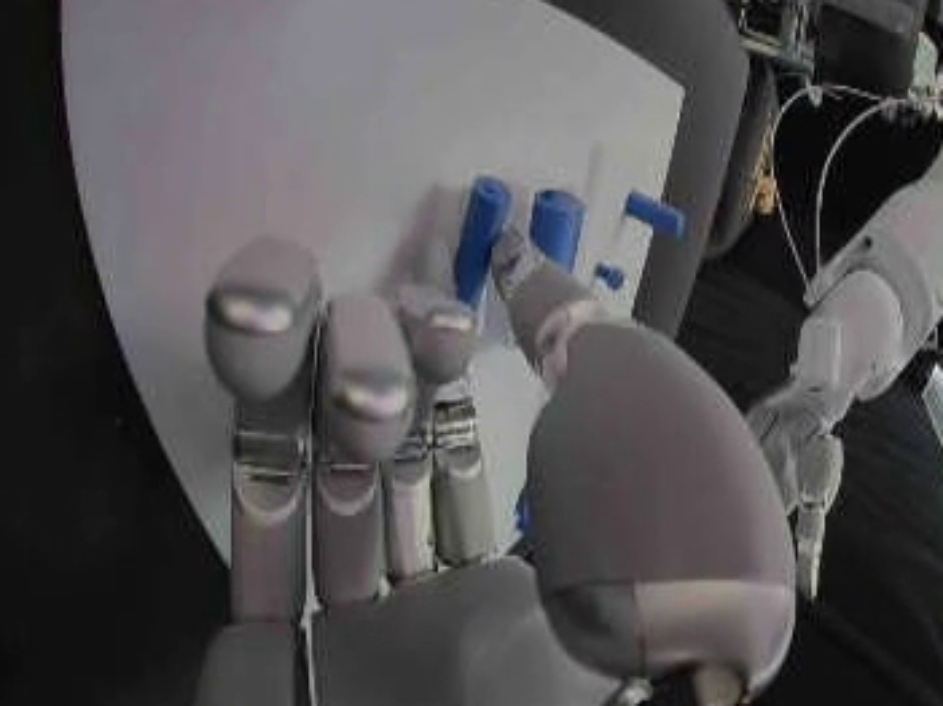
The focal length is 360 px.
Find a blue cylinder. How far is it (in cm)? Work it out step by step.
Position in the image: (557, 218)
Opposite edges: (531, 223), (579, 232)
Span in the image = √((579 − 531)² + (232 − 223)²) = 49 px
Actual span ≈ 2.0 cm
Depth = focal length × actual span / span in the image = 360 × 2.0 / 49 = 14.7 cm
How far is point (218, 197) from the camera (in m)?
0.076
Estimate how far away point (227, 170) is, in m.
0.075
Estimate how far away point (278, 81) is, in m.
0.075
